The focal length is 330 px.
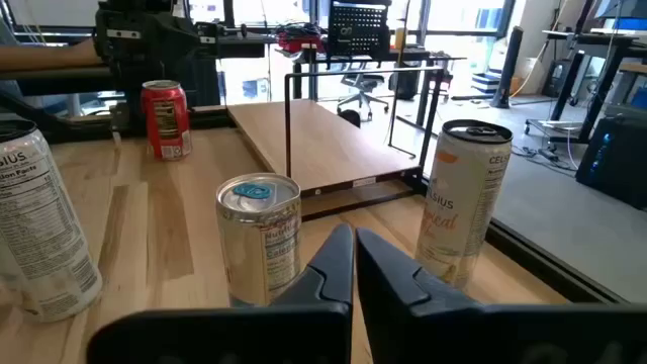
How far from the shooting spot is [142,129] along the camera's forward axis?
0.648 m

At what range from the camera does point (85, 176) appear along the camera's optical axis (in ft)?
1.619

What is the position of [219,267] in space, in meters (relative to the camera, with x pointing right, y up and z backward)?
(-0.112, -0.086, -0.333)

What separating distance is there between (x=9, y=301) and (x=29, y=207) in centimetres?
12.8

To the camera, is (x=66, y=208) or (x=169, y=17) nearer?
(x=66, y=208)

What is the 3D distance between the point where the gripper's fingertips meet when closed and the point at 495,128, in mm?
208

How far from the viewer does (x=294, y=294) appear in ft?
0.203

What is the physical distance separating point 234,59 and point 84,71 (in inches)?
16.64

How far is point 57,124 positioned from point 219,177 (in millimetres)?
357

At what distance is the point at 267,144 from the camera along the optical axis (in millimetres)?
522

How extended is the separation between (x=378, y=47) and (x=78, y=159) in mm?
2268

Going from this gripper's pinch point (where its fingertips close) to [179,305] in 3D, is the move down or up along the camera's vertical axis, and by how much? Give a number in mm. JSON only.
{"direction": "down", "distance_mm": 90}

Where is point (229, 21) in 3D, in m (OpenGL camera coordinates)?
(-0.447, 0.723, -1.462)

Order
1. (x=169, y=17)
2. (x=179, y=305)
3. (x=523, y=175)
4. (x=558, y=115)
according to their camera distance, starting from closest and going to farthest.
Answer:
(x=179, y=305), (x=169, y=17), (x=523, y=175), (x=558, y=115)

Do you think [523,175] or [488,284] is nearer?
[488,284]

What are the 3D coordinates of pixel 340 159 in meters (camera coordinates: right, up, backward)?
(0.015, 0.034, -0.477)

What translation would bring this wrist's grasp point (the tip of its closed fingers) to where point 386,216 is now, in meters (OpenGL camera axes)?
(0.063, -0.026, -0.317)

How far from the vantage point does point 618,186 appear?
7.371ft

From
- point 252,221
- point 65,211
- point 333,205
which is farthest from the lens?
point 333,205

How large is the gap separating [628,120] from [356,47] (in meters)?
1.890

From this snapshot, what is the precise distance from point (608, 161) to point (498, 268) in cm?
262.4

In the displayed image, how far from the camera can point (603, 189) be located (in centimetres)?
233.1

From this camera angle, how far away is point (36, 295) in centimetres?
24.7

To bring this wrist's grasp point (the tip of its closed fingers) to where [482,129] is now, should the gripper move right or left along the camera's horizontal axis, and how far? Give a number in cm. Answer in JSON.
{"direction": "right", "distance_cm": 11.2}

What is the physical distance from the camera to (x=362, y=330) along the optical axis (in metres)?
0.273

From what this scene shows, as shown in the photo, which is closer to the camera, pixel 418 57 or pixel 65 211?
pixel 65 211

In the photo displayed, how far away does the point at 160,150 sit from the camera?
1.752 ft
